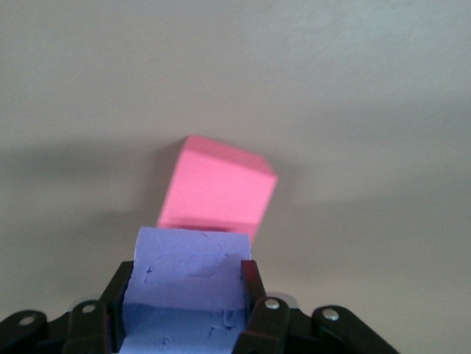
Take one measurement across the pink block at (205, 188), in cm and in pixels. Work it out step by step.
Physical size ≈ 6.0 cm
Edge pixels: (172, 178), (265, 208)
Apparent size = √((265 − 172)² + (208 − 178)²) = 98 px
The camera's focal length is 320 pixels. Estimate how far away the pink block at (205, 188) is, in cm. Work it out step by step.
Distance from the camera = focal length × physical size / apparent size = 320 × 6.0 / 98 = 19.6 cm
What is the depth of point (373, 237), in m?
0.265
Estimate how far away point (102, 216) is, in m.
0.265
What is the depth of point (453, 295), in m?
0.275
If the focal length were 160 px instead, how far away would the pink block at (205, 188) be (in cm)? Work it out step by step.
Distance from the camera = focal length × physical size / apparent size = 160 × 6.0 / 98 = 9.8 cm
